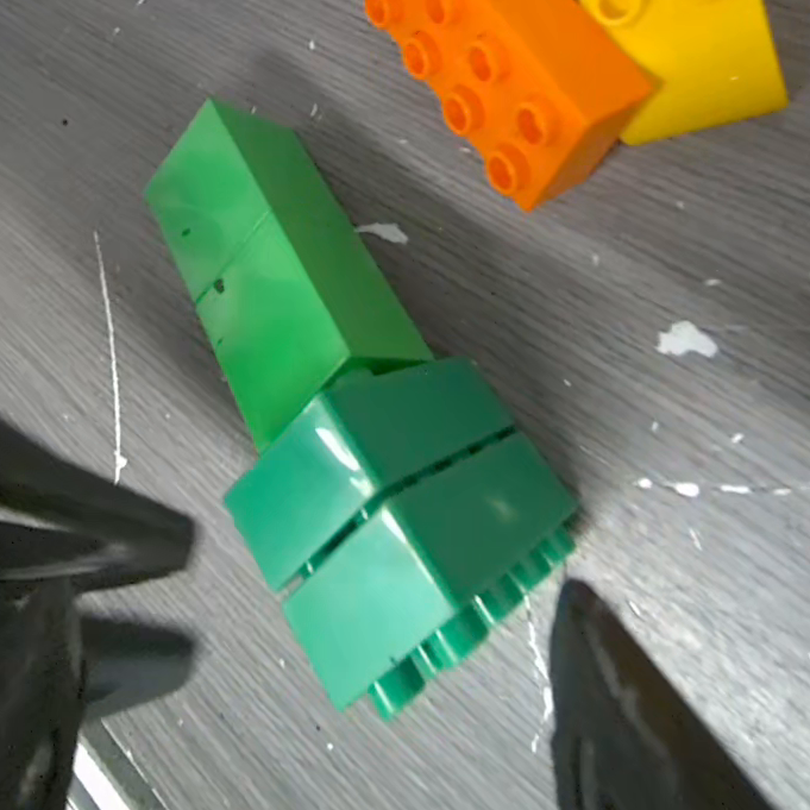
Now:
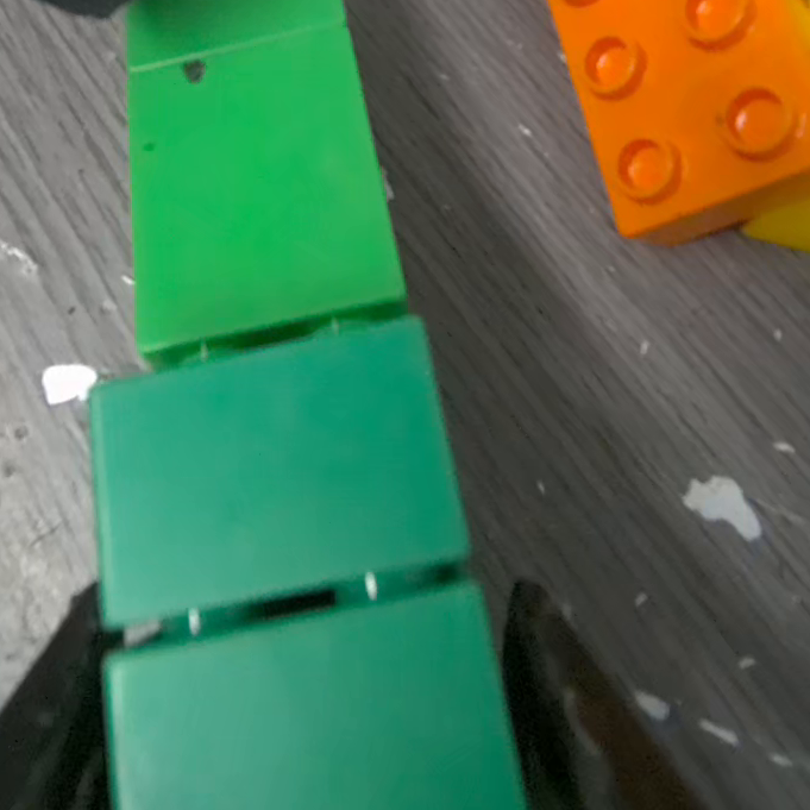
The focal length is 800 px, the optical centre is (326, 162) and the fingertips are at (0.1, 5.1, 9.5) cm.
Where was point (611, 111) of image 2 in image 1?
[475, 139]
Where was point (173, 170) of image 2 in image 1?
[236, 348]
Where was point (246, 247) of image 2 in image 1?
[282, 370]
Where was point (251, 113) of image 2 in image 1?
[254, 295]
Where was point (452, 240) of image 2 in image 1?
[451, 248]
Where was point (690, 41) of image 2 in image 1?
[480, 84]
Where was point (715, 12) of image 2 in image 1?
[488, 57]
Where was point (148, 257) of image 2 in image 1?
[243, 394]
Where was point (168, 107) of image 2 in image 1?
[217, 314]
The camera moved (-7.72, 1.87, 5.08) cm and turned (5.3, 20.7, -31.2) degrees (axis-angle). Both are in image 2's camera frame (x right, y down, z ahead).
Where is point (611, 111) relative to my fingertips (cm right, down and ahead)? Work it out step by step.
Match in image 1: (475, 139)
Lens distortion: small
With the camera's turn undone = (475, 139) rotated by (-5.3, -20.7, 31.2) degrees = (167, 213)
Parallax in x = 167 - 611 = -444 px
Pixels from centre = 167 - 326 = -159 px
Depth = (focal length * move right - pixels from centre * move ahead) / parallax = (800 * (-7.72) - (-159) * 5.08) / (-444) = (-6176 - (-807.72)) / (-444) = -5368.28 / (-444) = 12.1 cm
Right of the camera = (x - centre x) * depth / focal length = (611 - 326) * 12.1 / 800 = 4.3 cm
Down from the camera = (y - centre y) * depth / focal length = (111 - 162) * 12.1 / 800 = -0.8 cm
Offset = (right, down, depth) - fingertips = (4.3, -0.8, 12.1) - (0.1, 5.1, 9.5) = (4.2, -5.9, 2.6) cm
Is that point where the fingertips would close? no
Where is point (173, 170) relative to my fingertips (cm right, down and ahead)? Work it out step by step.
Match in image 1: (236, 348)
Lens distortion: small
With the camera's turn undone = (236, 348) rotated by (-5.3, -20.7, 31.2) degrees = (-200, 284)
Parallax in x = -200 - 173 = -373 px
Pixels from centre = -200 - 326 = -526 px
Depth = (focal length * move right - pixels from centre * move ahead) / parallax = (800 * (-7.72) - (-526) * 5.08) / (-373) = (-6176 - (-2672.08)) / (-373) = -3503.92 / (-373) = 9.4 cm
Right of the camera = (x - centre x) * depth / focal length = (173 - 326) * 9.4 / 800 = -1.8 cm
Down from the camera = (y - centre y) * depth / focal length = (170 - 162) * 9.4 / 800 = 0.1 cm
Offset = (right, down, depth) - fingertips = (-1.8, 0.1, 9.4) - (0.1, 5.1, 9.5) = (-1.9, -5.0, -0.1) cm
Is that point where the fingertips would close? no
